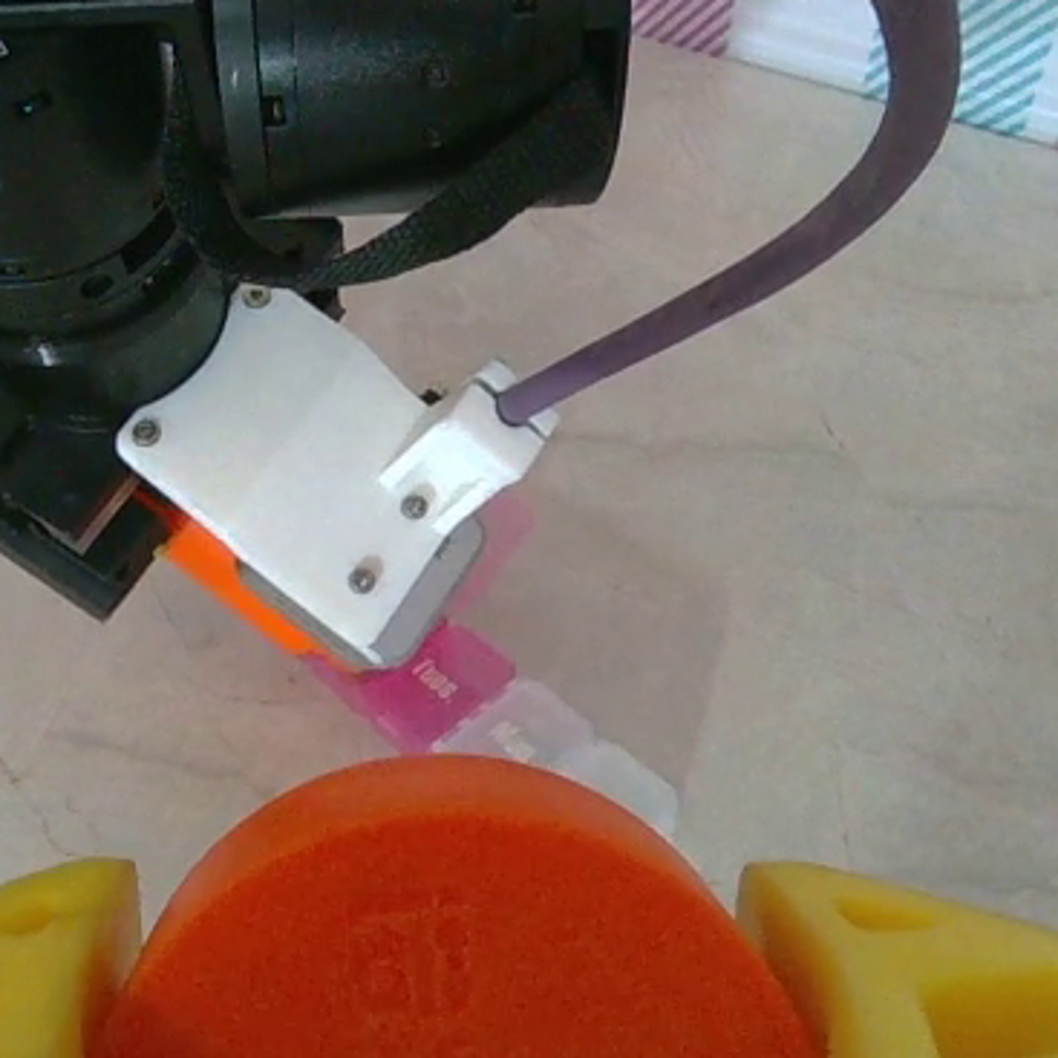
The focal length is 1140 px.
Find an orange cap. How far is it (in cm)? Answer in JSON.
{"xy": [439, 967], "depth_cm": 6.9}
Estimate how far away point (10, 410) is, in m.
0.247
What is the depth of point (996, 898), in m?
0.284
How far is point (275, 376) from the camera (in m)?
0.242
